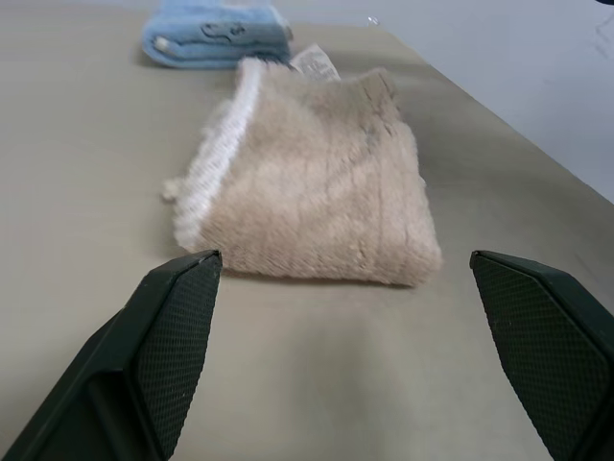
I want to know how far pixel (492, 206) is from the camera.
229 mm
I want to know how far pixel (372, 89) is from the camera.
224 mm
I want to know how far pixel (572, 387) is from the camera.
64 mm
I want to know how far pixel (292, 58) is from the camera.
423 mm
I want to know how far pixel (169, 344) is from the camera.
69 mm
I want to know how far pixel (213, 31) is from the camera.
354 mm
